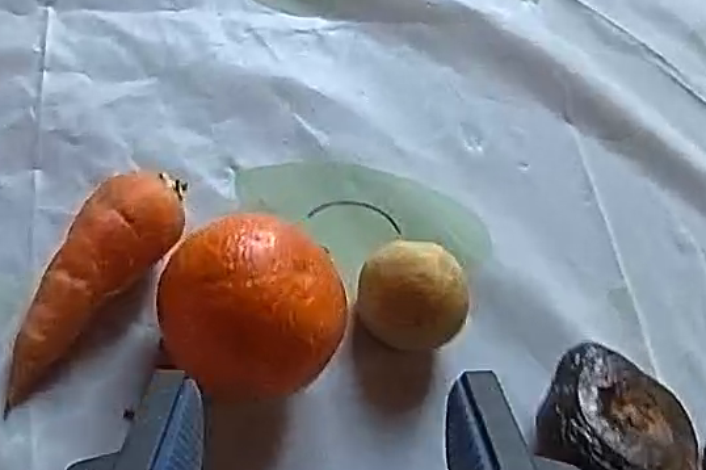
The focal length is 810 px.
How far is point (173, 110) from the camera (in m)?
0.20
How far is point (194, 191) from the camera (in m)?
0.19
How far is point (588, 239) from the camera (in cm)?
23.4
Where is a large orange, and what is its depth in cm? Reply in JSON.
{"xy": [248, 294], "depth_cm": 14.9}
